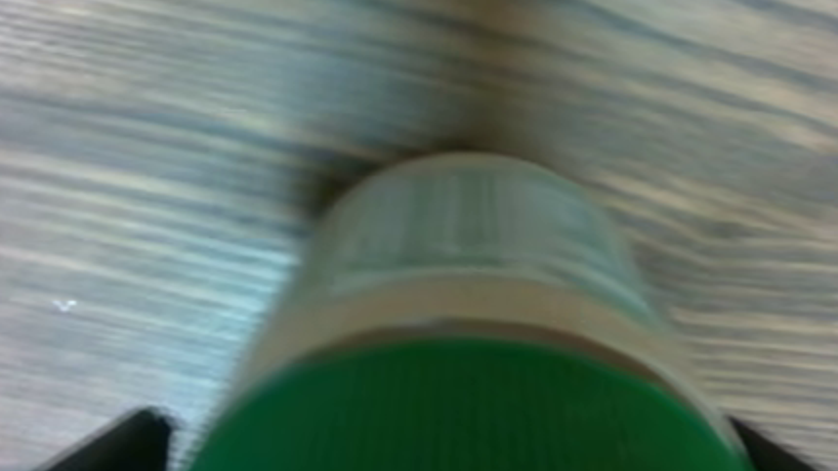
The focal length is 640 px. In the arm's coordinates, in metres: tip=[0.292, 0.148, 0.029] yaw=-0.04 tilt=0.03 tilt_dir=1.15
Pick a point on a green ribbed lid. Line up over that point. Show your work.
Green ribbed lid: pixel (430, 450)
Where the gripper would land: (451, 313)
Offset right in the image ~ -0.002 m
Offset up in the image ~ 0.028 m, ignoring height (the point only appears below the landing spot because of the viewpoint)
Image right, in the arm's axes = (cos(yaw), sin(yaw)) = (cos(-0.04), sin(-0.04)) = (0.999, -0.040)
Image up, in the arm's axes = (-sin(yaw), cos(yaw)) = (0.040, 0.999)
Move = offset right * image right + offset up * image up = -0.002 * (0.999, -0.040) + 0.028 * (0.040, 0.999) = (-0.001, 0.028) m
New position = tip + move = (0.292, 0.148) + (-0.001, 0.028) = (0.291, 0.176) m
Distance to move = sqrt((-0.001)**2 + 0.028**2) = 0.028 m
Lined up already (within 0.02 m)? 0.028 >= 0.02, so no
